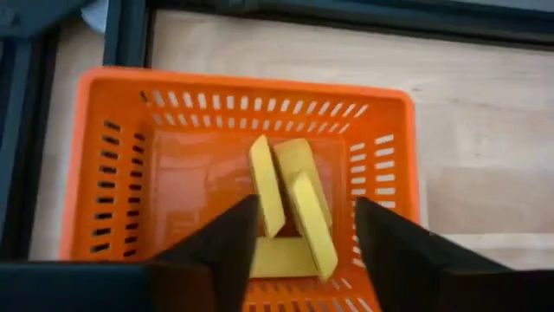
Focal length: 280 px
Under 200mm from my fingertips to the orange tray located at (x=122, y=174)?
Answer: Yes
